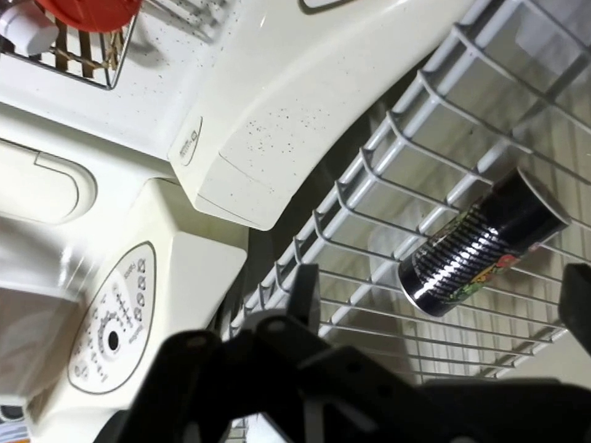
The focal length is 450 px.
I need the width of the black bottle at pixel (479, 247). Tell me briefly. The black bottle at pixel (479, 247) is roughly 3.7 centimetres across.
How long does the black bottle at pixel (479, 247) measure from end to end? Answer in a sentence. The physical length of the black bottle at pixel (479, 247) comes to roughly 9.4 centimetres.
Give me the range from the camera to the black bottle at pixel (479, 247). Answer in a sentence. The photo places the black bottle at pixel (479, 247) at a depth of 23.2 centimetres.
